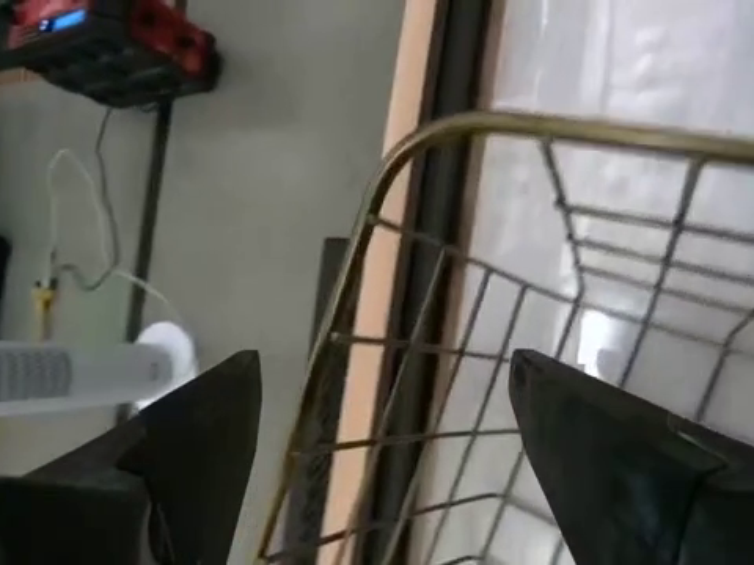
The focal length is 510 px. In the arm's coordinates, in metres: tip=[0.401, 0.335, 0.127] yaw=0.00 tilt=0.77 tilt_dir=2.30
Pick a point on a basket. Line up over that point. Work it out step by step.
Basket: at (743, 336)
Where the gripper would land: (524, 381)
Error right in the image ≈ 0.076 m
Error up in the image ≈ 0.014 m
Image right, in the arm's axes = (cos(yaw), sin(yaw)) = (cos(0.00), sin(0.00)) = (1.000, 0.000)
Image up, in the arm's axes = (-sin(yaw), cos(yaw)) = (0.000, 1.000)
Move = error right × image right + error up × image up = 0.076 × (1.000, 0.000) + 0.014 × (0.000, 1.000) = (0.076, 0.014) m
Target = tip + move = (0.401, 0.335) + (0.076, 0.014) = (0.477, 0.349) m
Length of the move = √(0.076² + 0.014²) = 0.077 m
Lined up already (within 0.02 m)? 0.077 ≥ 0.02, so no
